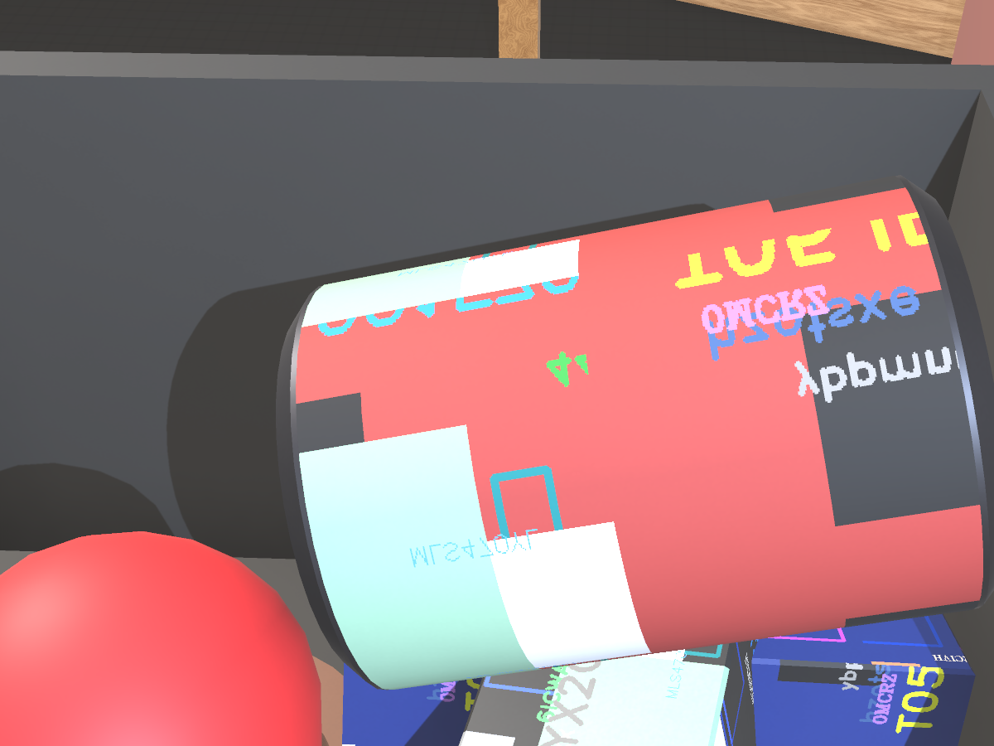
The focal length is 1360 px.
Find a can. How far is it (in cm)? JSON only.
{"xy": [643, 439], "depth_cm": 20.3}
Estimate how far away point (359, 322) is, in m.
0.223
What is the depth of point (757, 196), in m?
0.328
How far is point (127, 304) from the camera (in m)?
0.360
